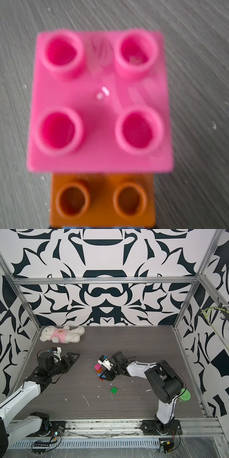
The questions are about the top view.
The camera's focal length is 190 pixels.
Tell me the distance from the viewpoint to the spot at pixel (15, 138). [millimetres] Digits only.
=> 179
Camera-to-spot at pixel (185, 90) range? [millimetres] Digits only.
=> 127
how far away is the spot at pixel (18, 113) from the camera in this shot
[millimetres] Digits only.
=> 185
